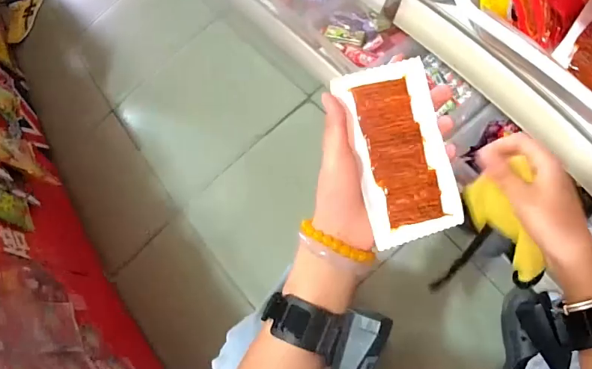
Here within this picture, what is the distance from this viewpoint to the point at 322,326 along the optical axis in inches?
13.84

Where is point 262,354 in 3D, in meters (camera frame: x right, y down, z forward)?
(-0.029, 0.134, 0.346)

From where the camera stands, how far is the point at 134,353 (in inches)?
30.37

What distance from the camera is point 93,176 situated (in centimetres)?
109.6

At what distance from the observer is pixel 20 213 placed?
0.785 m

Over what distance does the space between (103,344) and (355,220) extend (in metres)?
0.596

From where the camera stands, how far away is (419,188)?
35.8 cm

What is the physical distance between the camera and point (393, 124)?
0.356 metres

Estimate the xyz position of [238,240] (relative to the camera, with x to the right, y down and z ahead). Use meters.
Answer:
(-0.127, 0.122, 1.003)

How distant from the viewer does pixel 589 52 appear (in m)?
0.393

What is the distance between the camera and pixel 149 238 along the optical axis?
0.977m

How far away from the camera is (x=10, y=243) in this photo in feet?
2.347

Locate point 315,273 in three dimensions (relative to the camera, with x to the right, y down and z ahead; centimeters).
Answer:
(1.5, 7.0, 35.6)

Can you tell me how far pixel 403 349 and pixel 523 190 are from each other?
61.1 cm

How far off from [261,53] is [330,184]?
0.829 m
